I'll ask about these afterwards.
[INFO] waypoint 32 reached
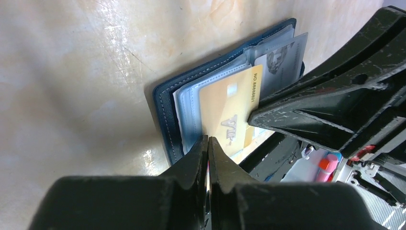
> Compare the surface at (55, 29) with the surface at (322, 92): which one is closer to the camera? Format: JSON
{"value": "surface at (55, 29)"}
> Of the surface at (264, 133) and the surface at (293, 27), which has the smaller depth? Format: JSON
{"value": "surface at (293, 27)"}
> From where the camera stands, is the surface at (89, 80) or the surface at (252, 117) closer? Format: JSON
{"value": "surface at (89, 80)"}
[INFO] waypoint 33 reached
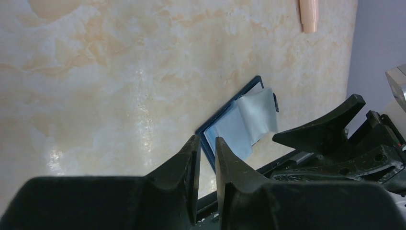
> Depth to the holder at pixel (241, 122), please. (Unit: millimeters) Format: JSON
{"value_mm": 321}
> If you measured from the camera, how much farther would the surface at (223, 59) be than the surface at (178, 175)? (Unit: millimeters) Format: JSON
{"value_mm": 218}
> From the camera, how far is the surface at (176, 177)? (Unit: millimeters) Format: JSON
{"value_mm": 76}
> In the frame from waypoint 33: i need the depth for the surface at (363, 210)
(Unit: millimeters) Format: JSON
{"value_mm": 30}
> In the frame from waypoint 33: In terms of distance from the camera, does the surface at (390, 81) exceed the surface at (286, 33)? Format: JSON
{"value": false}
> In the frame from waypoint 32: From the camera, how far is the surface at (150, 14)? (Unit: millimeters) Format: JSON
{"value_mm": 96}
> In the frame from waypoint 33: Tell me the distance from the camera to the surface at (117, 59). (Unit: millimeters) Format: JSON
{"value_mm": 203}
